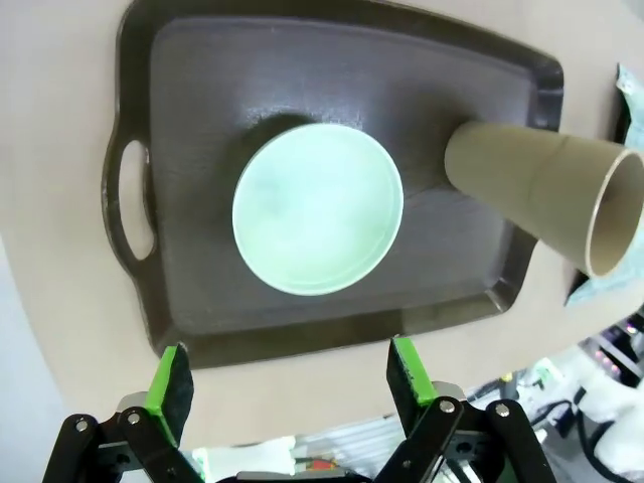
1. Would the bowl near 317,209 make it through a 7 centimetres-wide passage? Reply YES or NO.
NO
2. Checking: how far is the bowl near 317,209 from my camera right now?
About 249 millimetres from the camera.
